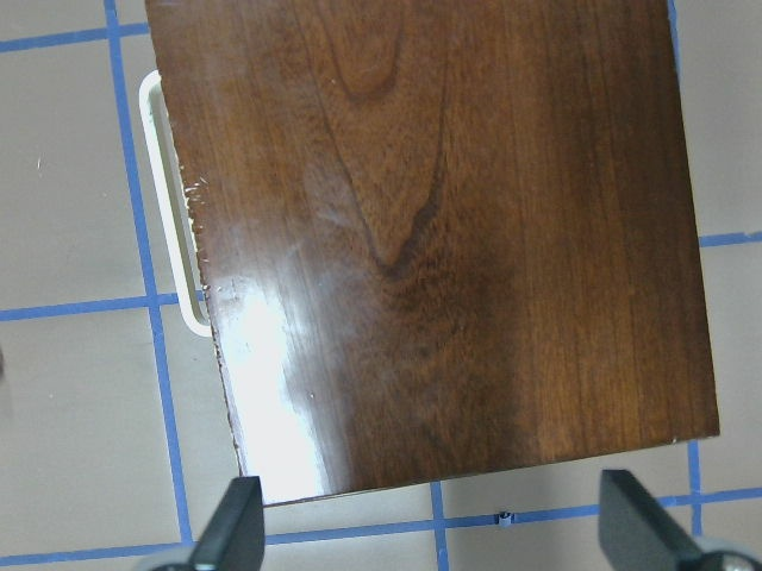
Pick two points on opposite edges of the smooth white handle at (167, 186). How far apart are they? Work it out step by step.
Physical span ≈ 17.8 cm
Endpoints: (146, 76), (197, 333)
Span in the image = √((197 − 146)² + (333 − 76)²) = 262 px
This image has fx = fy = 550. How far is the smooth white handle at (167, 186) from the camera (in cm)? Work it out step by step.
Depth = focal length × physical span ÷ span in the image = 550 × 17.8 ÷ 262 = 37.4 cm
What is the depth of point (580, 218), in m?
0.287
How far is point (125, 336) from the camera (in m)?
0.515
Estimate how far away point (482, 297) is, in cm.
29.2
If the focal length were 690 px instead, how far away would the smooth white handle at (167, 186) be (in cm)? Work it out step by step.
Depth = focal length × physical span ÷ span in the image = 690 × 17.8 ÷ 262 = 46.9 cm
